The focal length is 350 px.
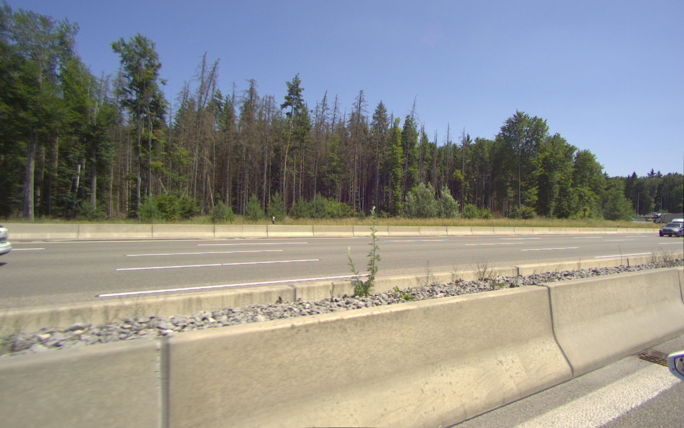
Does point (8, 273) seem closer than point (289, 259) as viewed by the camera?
Yes

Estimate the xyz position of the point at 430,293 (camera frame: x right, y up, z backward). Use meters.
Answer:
(0.89, -0.76, -3.63)

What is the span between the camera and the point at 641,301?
4687 millimetres

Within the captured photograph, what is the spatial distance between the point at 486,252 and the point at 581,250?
608 cm

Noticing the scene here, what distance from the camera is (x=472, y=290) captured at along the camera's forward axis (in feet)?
12.6

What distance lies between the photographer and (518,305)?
333 cm

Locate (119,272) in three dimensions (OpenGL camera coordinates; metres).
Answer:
(-5.61, -1.33, -8.74)

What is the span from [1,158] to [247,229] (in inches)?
2140

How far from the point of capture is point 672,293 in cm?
534

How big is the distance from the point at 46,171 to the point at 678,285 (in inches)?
2565

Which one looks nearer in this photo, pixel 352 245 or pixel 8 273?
pixel 8 273

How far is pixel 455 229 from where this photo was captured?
3418 centimetres

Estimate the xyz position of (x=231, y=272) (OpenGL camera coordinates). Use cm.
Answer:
(-292, -138, -902)

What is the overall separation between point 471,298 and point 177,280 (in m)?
6.78

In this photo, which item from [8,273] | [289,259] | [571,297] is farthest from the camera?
[289,259]

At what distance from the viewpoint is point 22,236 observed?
9344 millimetres

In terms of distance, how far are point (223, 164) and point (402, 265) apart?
55.1m

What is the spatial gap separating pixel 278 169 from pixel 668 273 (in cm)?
6196

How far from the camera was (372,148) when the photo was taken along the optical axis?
74122 mm

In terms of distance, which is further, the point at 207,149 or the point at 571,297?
the point at 207,149

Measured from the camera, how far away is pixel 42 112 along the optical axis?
3875 cm

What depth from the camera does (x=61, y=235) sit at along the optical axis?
9.81 meters

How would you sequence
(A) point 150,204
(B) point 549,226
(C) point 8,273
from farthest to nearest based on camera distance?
(B) point 549,226, (A) point 150,204, (C) point 8,273
